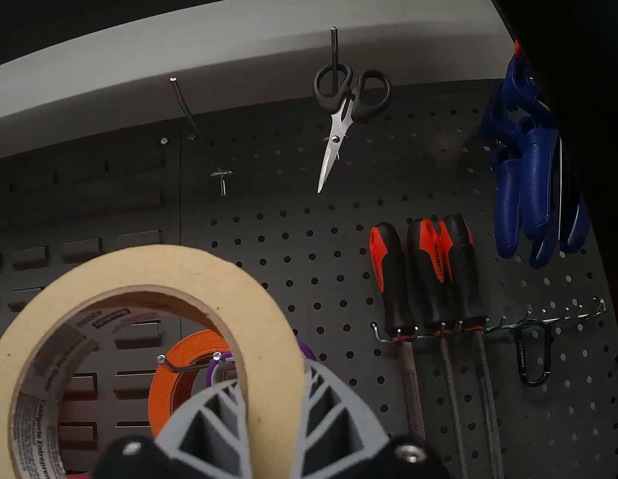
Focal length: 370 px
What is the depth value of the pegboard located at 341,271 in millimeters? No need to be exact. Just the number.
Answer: 364
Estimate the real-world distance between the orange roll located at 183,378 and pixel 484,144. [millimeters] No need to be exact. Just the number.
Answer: 385
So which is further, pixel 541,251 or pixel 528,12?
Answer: pixel 541,251
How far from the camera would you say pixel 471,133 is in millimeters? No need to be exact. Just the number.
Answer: 412
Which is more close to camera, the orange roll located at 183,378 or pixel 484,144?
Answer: orange roll located at 183,378
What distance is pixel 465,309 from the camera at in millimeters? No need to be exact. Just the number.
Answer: 315
